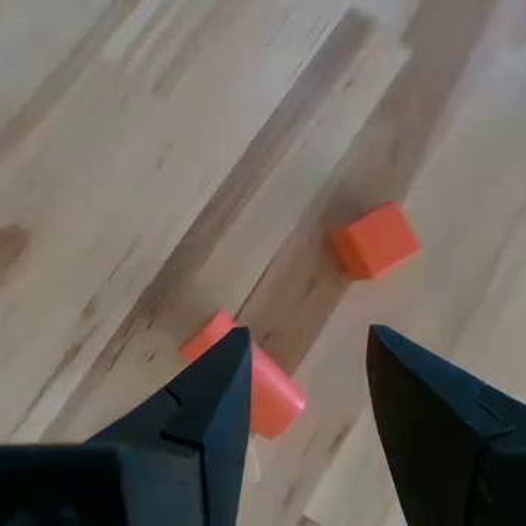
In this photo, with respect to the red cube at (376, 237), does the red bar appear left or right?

Left.

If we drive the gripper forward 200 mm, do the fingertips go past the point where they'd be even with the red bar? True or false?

True.

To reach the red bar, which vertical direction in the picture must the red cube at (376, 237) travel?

Down.

